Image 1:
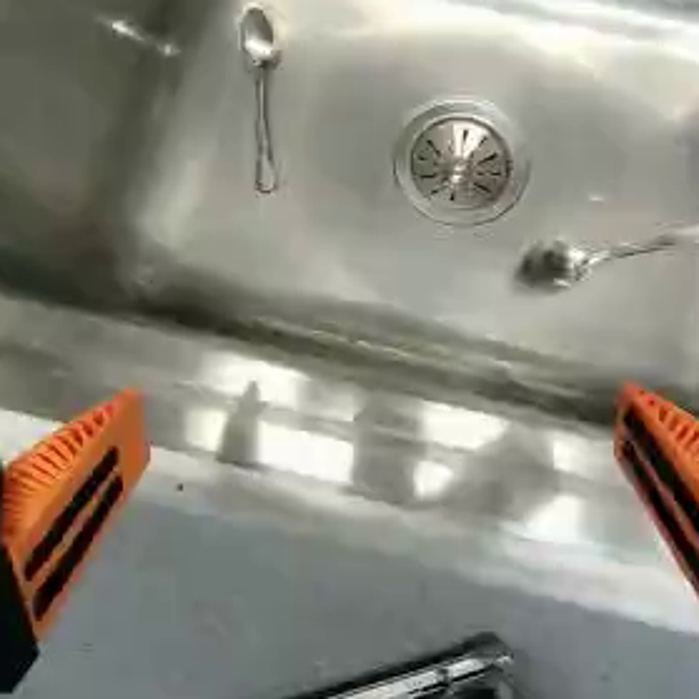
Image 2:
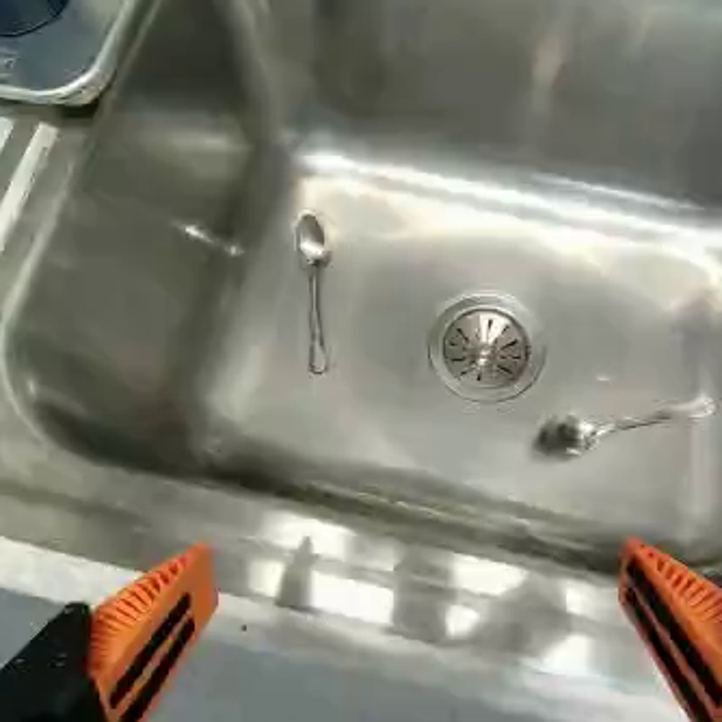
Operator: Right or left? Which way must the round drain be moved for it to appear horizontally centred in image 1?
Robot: left
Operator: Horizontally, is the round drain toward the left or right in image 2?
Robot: right
